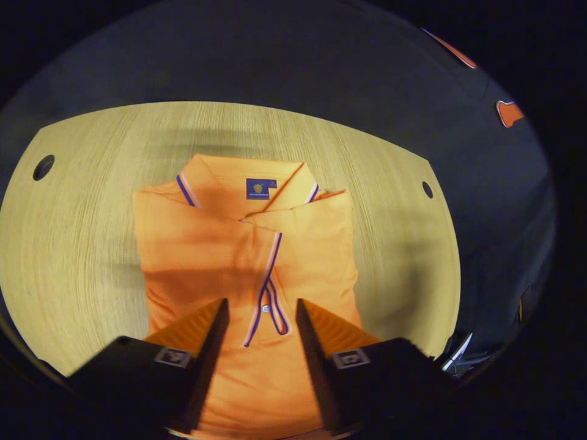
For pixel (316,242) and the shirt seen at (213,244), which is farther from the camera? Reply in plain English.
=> The farther one is pixel (316,242).
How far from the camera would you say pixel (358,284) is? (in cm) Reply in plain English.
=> It's 25.2 centimeters away.
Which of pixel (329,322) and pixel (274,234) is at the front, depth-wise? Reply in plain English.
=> Pixel (329,322) is in front.
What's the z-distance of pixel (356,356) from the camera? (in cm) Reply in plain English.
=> About 6.7 centimeters.
